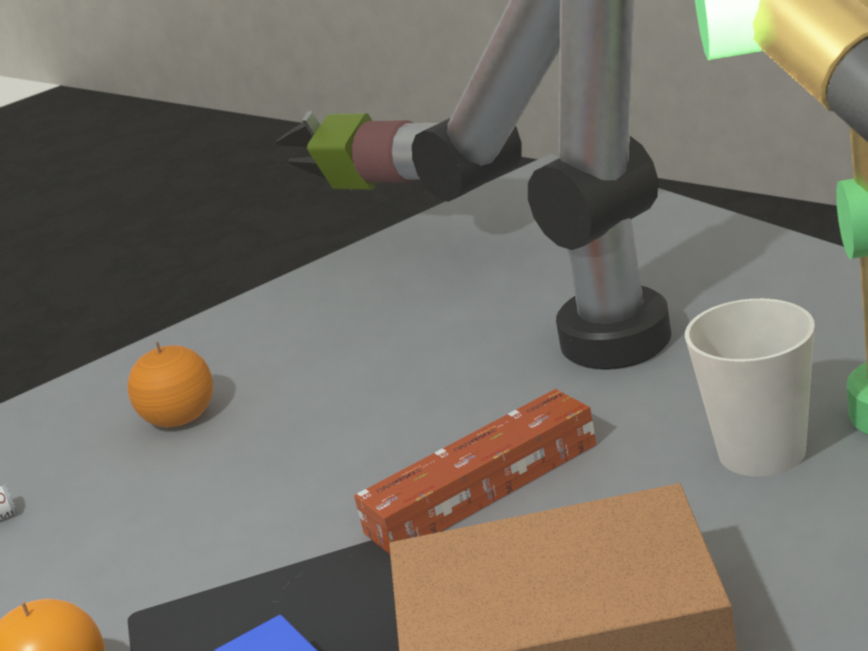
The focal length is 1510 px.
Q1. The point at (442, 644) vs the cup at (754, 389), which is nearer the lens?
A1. point at (442, 644)

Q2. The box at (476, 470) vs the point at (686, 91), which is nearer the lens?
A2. box at (476, 470)

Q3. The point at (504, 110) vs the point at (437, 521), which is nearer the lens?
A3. point at (437, 521)

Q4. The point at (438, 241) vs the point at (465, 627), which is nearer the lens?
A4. point at (465, 627)

